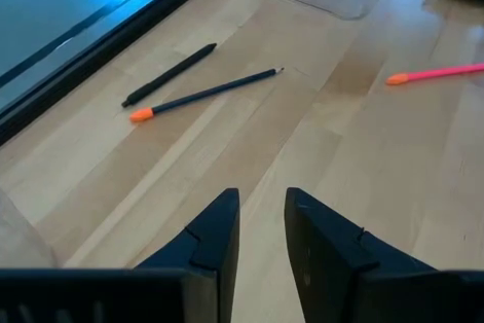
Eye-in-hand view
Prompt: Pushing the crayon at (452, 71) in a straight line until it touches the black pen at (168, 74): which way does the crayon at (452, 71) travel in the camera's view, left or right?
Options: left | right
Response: left

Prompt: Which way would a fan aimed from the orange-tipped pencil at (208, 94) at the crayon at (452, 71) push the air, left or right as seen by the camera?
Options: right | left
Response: right

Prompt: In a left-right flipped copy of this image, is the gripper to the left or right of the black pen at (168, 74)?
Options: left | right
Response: left

